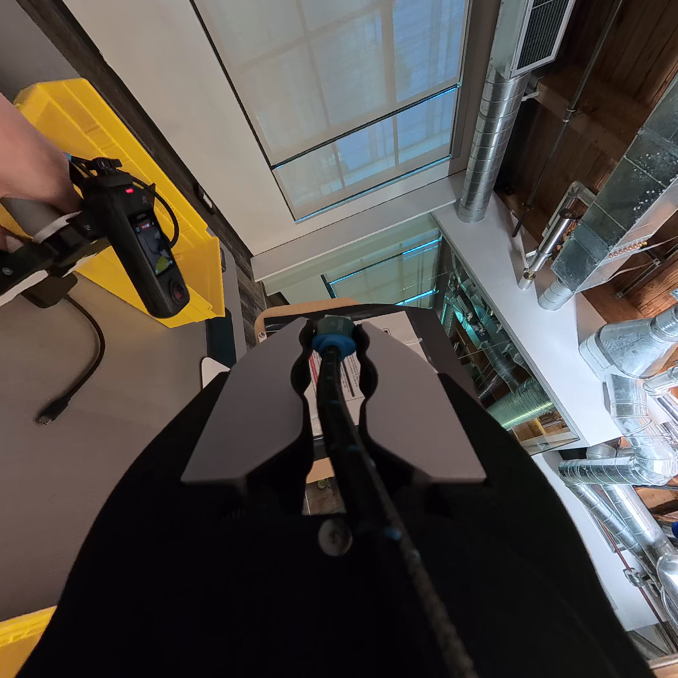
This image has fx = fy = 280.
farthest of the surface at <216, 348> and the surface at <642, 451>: surface at <642, 451>
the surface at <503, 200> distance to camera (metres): 3.4
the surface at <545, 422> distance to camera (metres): 3.7
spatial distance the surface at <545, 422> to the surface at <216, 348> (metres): 4.3
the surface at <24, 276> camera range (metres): 0.2
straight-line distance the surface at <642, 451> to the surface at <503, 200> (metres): 2.8
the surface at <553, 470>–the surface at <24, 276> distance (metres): 4.3
